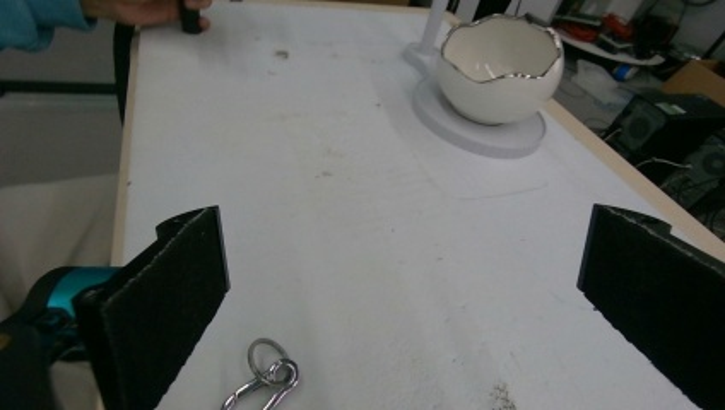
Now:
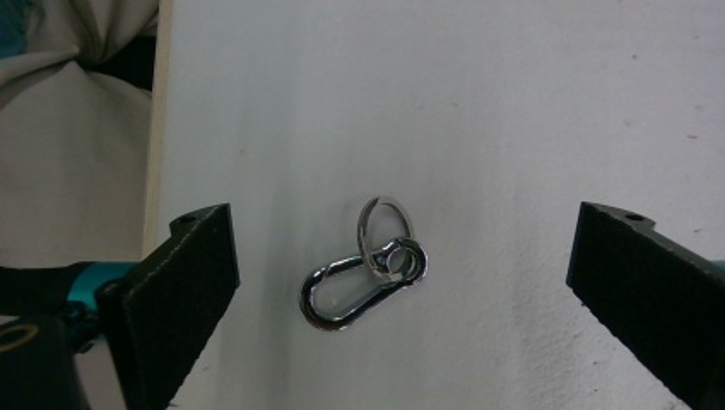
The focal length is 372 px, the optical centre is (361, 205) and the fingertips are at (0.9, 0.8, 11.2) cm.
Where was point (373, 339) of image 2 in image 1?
out of view
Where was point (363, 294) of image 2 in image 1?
[263, 405]
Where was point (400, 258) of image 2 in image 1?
[282, 374]
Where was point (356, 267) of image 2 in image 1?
[254, 388]
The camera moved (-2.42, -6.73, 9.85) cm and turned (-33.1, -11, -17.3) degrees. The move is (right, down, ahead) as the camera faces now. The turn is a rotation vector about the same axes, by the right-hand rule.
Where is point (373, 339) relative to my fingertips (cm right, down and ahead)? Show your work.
Match in image 1: out of view, so can't triangulate
Depth ≈ 13.8 cm
Right of the camera = (x - centre x) * depth / focal length = (373 - 361) * 13.8 / 372 = 0.4 cm
Down from the camera = (y - centre y) * depth / focal length = (339 - 205) * 13.8 / 372 = 5.0 cm
Offset = (right, down, depth) - fingertips = (0.4, 5.0, 13.8) - (0.9, 0.8, 11.2) = (-0.5, 4.2, 2.6) cm
Is that point where the fingertips would close? no
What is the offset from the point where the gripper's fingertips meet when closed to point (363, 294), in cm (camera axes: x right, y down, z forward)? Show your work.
Match in image 1: (263, 405)
Lens distortion: small
With the camera's turn undone = (263, 405) rotated by (33.1, 11, 17.3) degrees = (326, 151)
Parallax in y = 151 - 294 = -143 px
Pixels from centre = 151 - 205 = -54 px
Depth = (focal length * move down - pixels from centre * move ahead) / parallax = (372 * (-6.73) - (-54) * 9.85) / (-143) = (-2503.56 - (-531.9)) / (-143) = -1971.66 / (-143) = 13.8 cm
Right of the camera = (x - centre x) * depth / focal length = (363 - 361) * 13.8 / 372 = 0.1 cm
Down from the camera = (y - centre y) * depth / focal length = (294 - 205) * 13.8 / 372 = 3.3 cm
Offset = (right, down, depth) - fingertips = (0.1, 3.3, 13.8) - (0.9, 0.8, 11.2) = (-0.8, 2.5, 2.6) cm
Is that point where the fingertips would close? no
